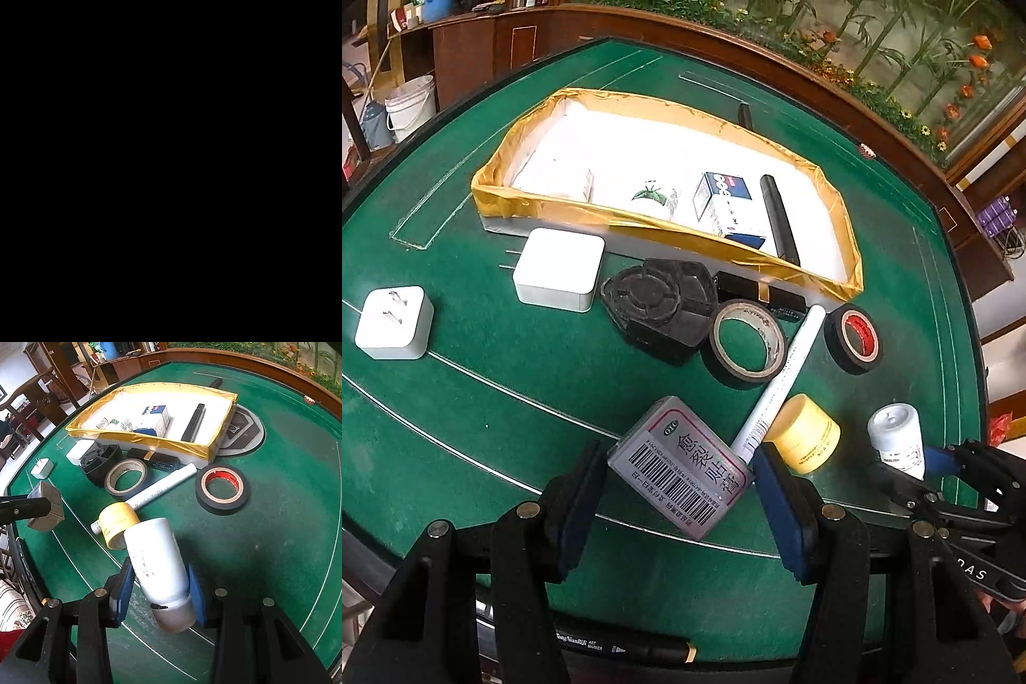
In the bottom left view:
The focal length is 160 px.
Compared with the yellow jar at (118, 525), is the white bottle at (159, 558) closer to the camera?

Yes.

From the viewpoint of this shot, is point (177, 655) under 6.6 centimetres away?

No.

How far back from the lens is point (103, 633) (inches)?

Around 1.9 inches.

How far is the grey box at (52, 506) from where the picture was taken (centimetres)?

Around 13.8 centimetres.

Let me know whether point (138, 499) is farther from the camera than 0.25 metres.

No.

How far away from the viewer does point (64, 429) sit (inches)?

Around 13.7 inches.

